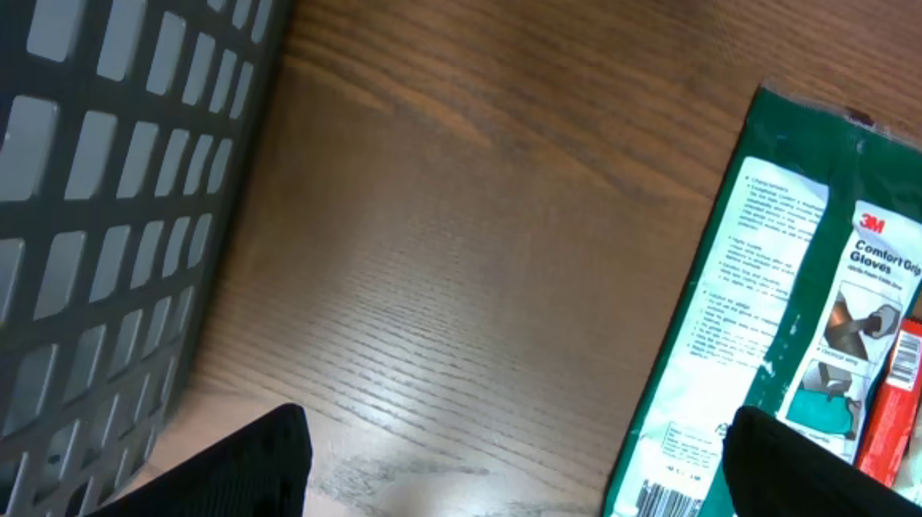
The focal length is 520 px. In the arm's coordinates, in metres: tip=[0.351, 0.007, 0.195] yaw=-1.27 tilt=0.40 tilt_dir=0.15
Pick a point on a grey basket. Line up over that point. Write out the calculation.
Grey basket: at (110, 172)
Going straight down, the gripper lands at: (490, 287)
Error right in the picture: about -0.120 m
Error up in the picture: about 0.053 m
Picture right, in the arm's axes = (cos(yaw), sin(yaw)) = (cos(-1.27), sin(-1.27)) = (0.296, -0.955)
Picture up, in the arm's axes = (-sin(yaw), cos(yaw)) = (0.955, 0.296)
Move = error right * picture right + error up * picture up = -0.120 * (0.296, -0.955) + 0.053 * (0.955, 0.296) = (0.015, 0.130) m
Target = tip + move = (0.351, 0.007) + (0.015, 0.130) = (0.366, 0.137) m
Length of the move = sqrt(0.015^2 + 0.130^2) = 0.131 m
Lined up before moving (within 0.02 m)? 0.131 >= 0.02, so no
